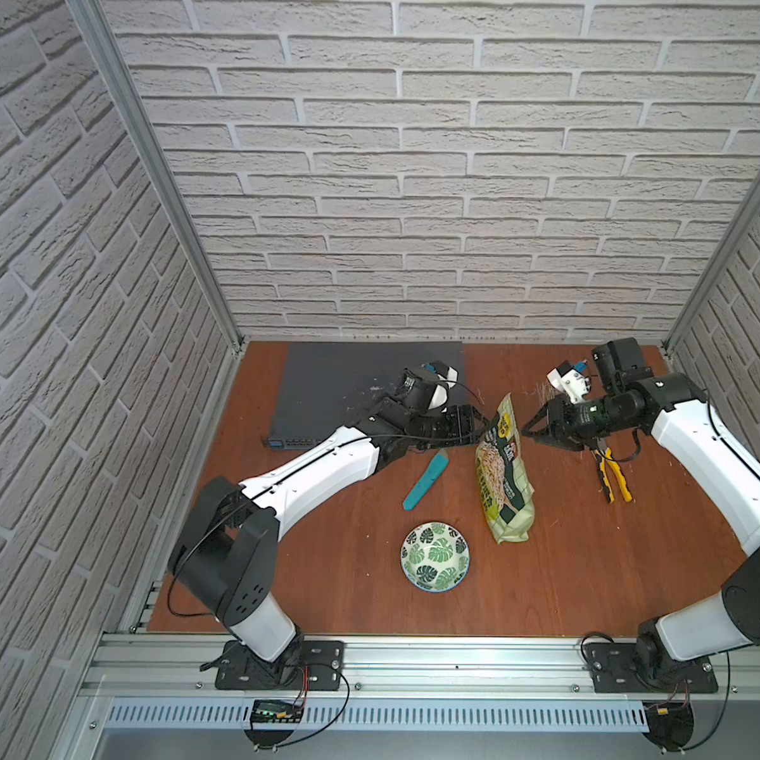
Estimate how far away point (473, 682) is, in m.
0.744
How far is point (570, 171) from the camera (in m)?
0.918
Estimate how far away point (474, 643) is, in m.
0.803
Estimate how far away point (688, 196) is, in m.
0.954
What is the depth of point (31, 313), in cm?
62.4
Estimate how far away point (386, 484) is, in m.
0.968
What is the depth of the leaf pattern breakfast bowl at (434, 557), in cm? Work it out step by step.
Real size ≈ 12.8 cm
Edges: (399, 557), (470, 557)
Size in the image = 470 - 399 = 71 px
Focal length ≈ 460 px
Depth = focal length * real size / size in the image = 460 * 12.8 / 71 = 82.9 cm
